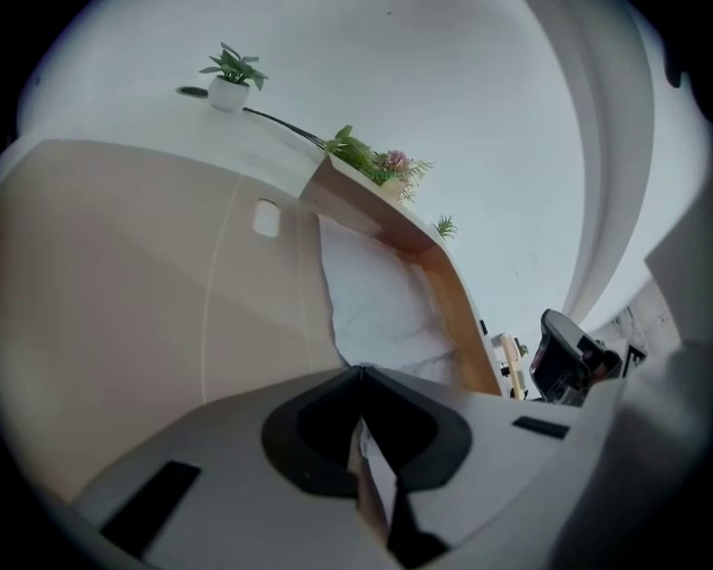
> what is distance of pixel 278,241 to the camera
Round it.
roughly 11 centimetres
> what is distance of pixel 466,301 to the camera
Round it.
roughly 19 centimetres
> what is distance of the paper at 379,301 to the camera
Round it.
roughly 15 centimetres
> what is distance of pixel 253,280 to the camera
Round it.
roughly 9 centimetres
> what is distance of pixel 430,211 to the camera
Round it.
roughly 40 centimetres
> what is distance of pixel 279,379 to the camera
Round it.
roughly 8 centimetres
